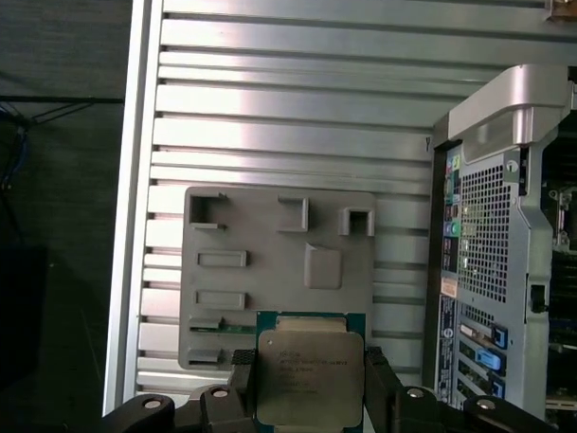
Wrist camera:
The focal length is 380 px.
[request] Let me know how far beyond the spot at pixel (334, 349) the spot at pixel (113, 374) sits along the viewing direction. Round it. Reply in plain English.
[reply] 11 inches more distance.
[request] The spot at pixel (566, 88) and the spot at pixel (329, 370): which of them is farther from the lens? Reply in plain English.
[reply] The spot at pixel (566, 88) is the more distant one.
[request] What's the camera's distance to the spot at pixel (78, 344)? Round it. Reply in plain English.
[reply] The spot at pixel (78, 344) sits about 50 inches away.
